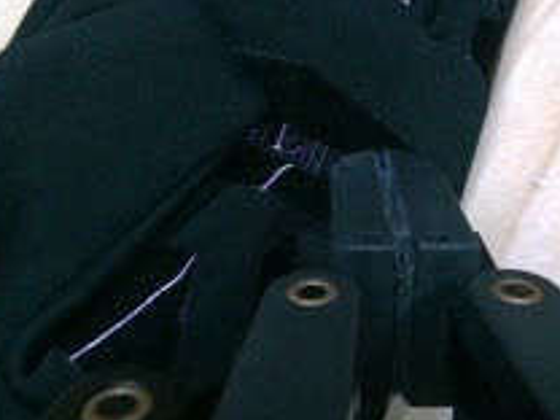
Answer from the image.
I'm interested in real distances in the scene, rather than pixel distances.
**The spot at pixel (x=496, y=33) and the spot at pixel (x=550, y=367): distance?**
around 0.091 meters

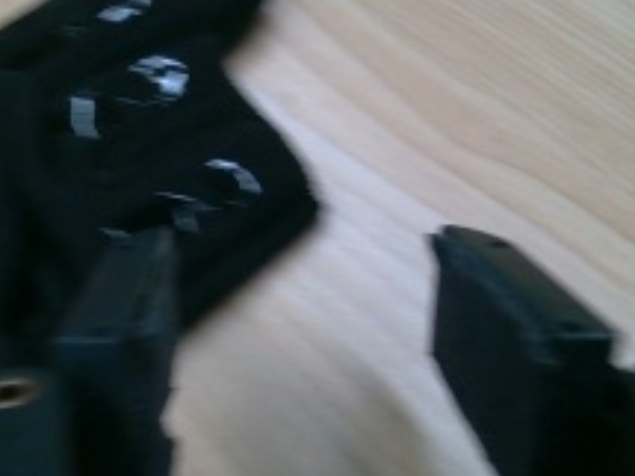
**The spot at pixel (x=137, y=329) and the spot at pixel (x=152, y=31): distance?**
around 0.107 meters

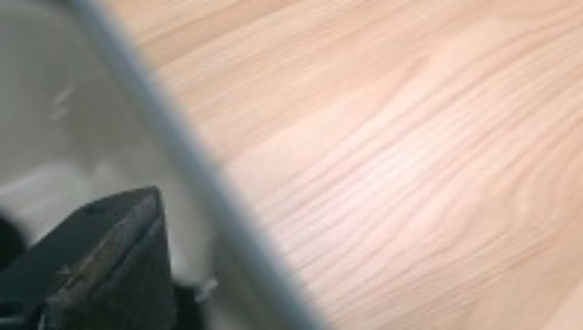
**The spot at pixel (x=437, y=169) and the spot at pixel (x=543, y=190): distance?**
around 0.043 meters

